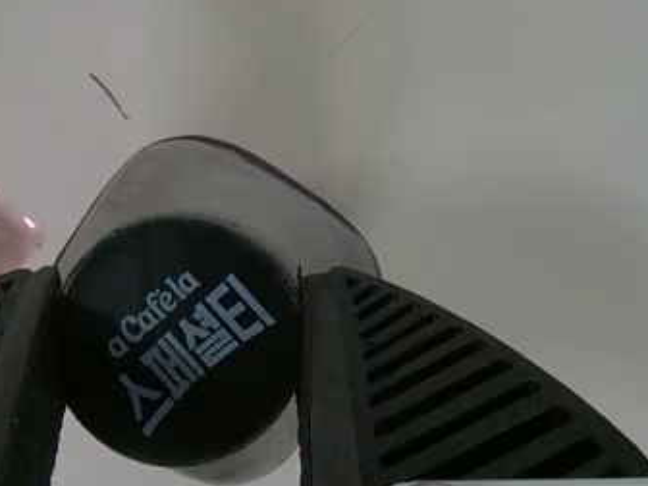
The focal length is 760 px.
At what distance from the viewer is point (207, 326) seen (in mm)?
112

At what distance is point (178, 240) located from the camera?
0.11 meters

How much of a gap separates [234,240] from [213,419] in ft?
0.09

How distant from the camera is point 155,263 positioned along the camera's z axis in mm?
111

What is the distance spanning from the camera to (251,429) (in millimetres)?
114

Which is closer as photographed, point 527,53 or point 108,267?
point 108,267

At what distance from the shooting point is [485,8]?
0.30 metres

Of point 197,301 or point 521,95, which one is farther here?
point 521,95

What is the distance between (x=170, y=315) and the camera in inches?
4.39

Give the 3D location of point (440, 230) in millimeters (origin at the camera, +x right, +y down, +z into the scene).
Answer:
(43, -5, 293)

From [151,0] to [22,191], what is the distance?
88 mm

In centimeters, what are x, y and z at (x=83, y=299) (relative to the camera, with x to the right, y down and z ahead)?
(-3.6, 0.9, 11.2)

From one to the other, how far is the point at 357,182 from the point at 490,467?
216 millimetres

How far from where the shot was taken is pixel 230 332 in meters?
0.11

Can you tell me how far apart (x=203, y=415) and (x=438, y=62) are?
0.21 meters

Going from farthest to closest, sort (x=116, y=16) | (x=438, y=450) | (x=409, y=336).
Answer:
(x=116, y=16)
(x=409, y=336)
(x=438, y=450)

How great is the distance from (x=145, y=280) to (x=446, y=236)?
0.20m

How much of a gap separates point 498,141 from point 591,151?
3.5 cm

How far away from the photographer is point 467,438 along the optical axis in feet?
0.27

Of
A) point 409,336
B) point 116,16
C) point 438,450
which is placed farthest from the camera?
point 116,16

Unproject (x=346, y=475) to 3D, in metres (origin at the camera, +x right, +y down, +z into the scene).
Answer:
(0.002, 0.023, 0.077)

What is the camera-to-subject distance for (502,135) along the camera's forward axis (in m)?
0.30

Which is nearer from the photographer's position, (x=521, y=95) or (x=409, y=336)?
(x=409, y=336)
